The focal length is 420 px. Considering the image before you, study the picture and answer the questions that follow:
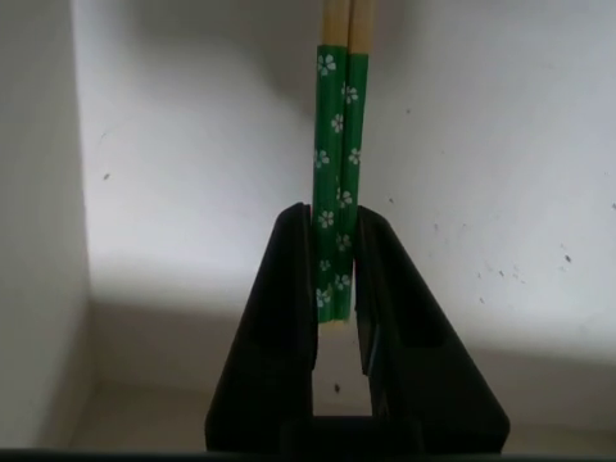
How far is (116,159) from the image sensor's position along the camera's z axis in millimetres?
159

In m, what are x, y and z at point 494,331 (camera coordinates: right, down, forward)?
(0.097, 0.053, 0.220)

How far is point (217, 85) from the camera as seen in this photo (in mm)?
146

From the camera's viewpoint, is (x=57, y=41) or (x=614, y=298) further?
(x=614, y=298)

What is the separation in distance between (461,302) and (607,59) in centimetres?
11.7

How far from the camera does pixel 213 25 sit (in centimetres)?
13.5

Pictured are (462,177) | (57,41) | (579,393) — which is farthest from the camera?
(579,393)

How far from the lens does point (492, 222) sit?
0.184m

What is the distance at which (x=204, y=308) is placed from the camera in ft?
0.667

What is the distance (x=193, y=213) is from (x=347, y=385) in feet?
0.417

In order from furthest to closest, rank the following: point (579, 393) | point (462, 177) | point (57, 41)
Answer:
point (579, 393) → point (462, 177) → point (57, 41)

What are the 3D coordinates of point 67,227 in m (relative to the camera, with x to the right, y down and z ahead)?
(-0.092, -0.001, 0.158)

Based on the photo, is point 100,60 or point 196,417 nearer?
point 100,60

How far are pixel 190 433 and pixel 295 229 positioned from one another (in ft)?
0.503

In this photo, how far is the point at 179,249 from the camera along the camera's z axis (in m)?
0.185

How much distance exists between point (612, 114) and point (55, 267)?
217 millimetres

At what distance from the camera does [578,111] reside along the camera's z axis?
15.7 cm

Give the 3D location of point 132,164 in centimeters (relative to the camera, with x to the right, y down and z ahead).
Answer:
(-6.8, -2.6, 16.1)

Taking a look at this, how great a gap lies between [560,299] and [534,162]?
0.083 metres

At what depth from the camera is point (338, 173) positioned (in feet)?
0.400

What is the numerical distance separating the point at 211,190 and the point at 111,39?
6.3cm

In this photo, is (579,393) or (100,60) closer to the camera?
(100,60)

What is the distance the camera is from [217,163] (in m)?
0.163
